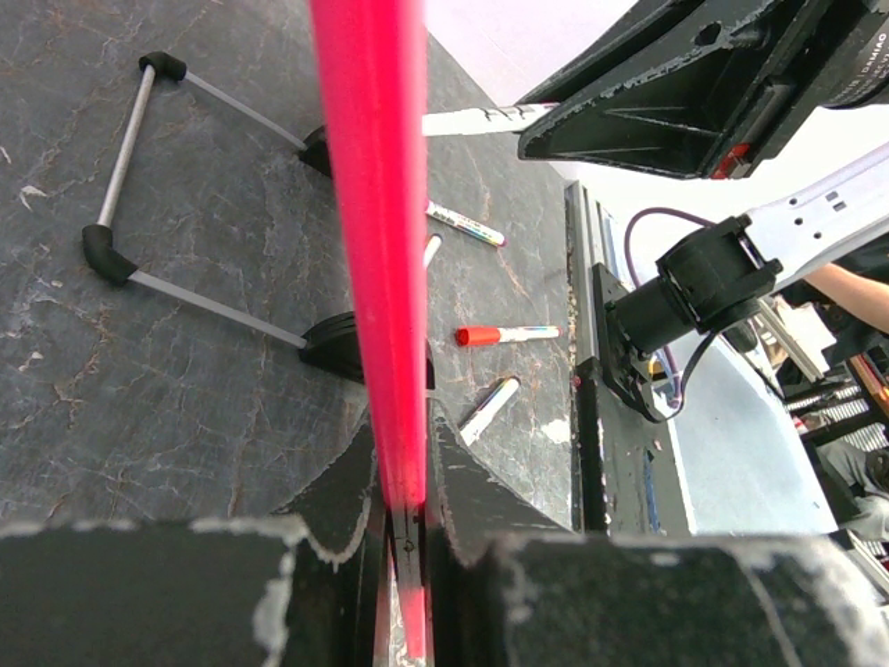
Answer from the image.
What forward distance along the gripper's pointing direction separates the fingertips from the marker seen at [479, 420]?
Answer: 10.5 cm
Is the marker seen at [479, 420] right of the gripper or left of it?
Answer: Right
